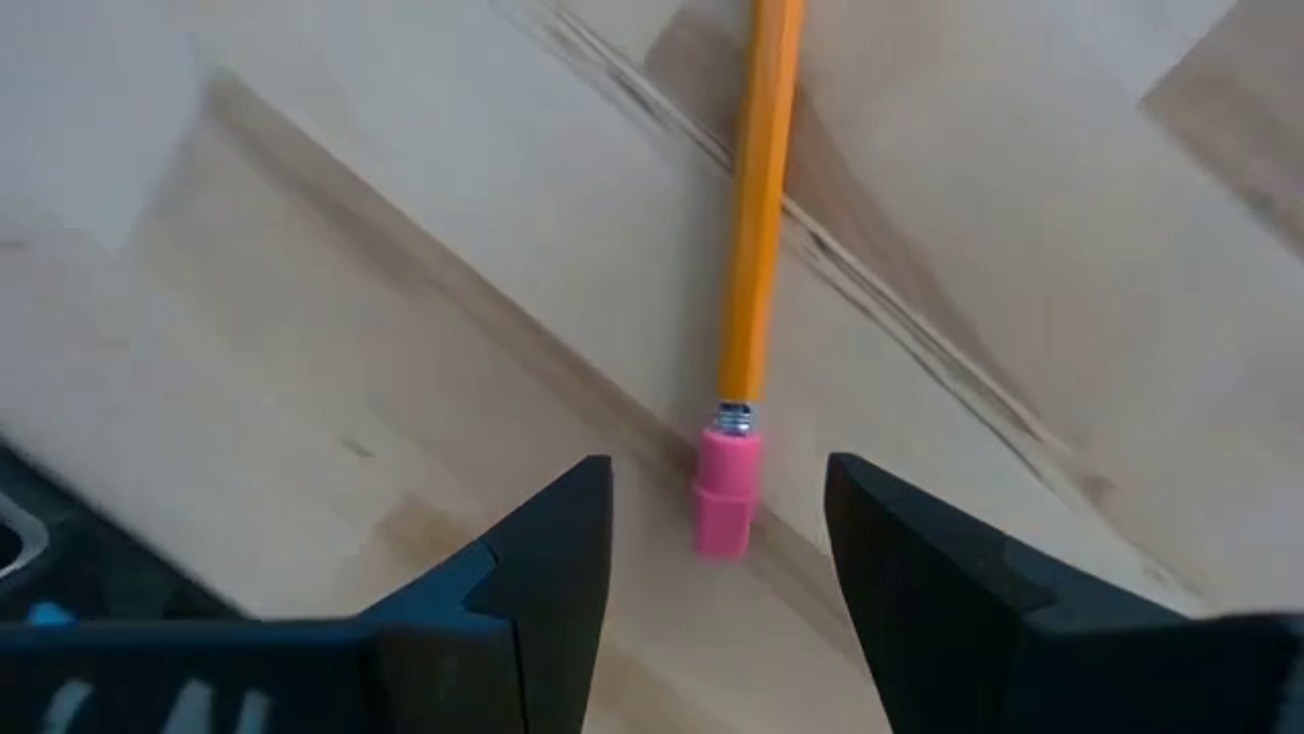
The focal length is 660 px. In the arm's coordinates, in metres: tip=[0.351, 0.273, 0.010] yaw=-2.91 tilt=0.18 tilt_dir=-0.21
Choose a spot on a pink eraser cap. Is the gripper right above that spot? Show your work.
Pink eraser cap: pixel (722, 492)
Spot straight below the gripper: (732, 466)
Error right in the image ≈ -0.002 m
Error up in the image ≈ -0.005 m
Image right, in the arm's axes = (cos(yaw), sin(yaw)) = (cos(-2.91), sin(-2.91)) = (-0.973, -0.230)
Image up, in the arm's axes = (-sin(yaw), cos(yaw)) = (0.230, -0.973)
Move = error right × image right + error up × image up = -0.002 × (-0.973, -0.230) + (-0.005) × (0.230, -0.973) = (0.001, 0.005) m
Goal = tip + move = (0.351, 0.273) + (0.001, 0.005) = (0.352, 0.278) m
Length of the move = √(0.001² + 0.005²) = 0.005 m
Lined up (within 0.02 m)? 0.005 < 0.02, so yes
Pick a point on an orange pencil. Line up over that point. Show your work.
Orange pencil: pixel (758, 225)
Spot straight below the gripper: (732, 466)
Error right in the image ≈ 0.002 m
Error up in the image ≈ 0.041 m
Image right, in the arm's axes = (cos(yaw), sin(yaw)) = (cos(-2.91), sin(-2.91)) = (-0.973, -0.230)
Image up, in the arm's axes = (-sin(yaw), cos(yaw)) = (0.230, -0.973)
Move = error right × image right + error up × image up = 0.002 × (-0.973, -0.230) + 0.041 × (0.230, -0.973) = (0.007, -0.040) m
Goal = tip + move = (0.351, 0.273) + (0.007, -0.040) = (0.358, 0.233) m
Length of the move = √(0.007² + (-0.040)²) = 0.041 m
Lined up already (within 0.02 m)? 0.041 ≥ 0.02, so no
